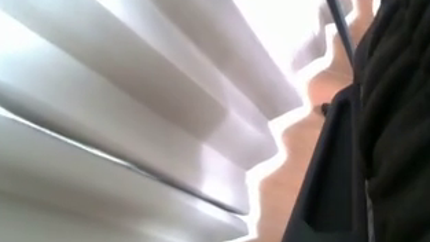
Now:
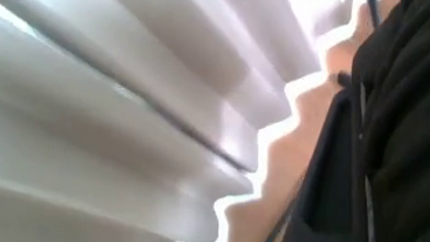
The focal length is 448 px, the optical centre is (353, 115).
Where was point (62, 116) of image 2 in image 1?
[40, 187]
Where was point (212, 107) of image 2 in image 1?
[193, 155]
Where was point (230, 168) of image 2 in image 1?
[221, 213]
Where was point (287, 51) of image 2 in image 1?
[266, 89]
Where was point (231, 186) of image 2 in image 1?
[225, 231]
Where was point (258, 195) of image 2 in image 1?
[255, 236]
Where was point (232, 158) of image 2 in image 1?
[222, 203]
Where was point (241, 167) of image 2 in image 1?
[232, 210]
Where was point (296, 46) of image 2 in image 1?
[274, 83]
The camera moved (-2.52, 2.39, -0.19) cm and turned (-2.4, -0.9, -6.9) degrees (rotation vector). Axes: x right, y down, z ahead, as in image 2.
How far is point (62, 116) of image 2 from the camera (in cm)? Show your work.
Same point in image 1: (40, 187)
Lens distortion: too large to triangulate
Estimated depth ~ 71.2 cm
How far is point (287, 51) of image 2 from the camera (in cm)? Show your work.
Same point in image 1: (266, 89)
Lens distortion: small
With the camera's turn undone = (266, 89) rotated by (2.4, 0.9, 6.9) degrees = (278, 60)
Shift in x = 278 - 287 = -9 px, too small to triangulate
Estimated depth ~ 112.5 cm
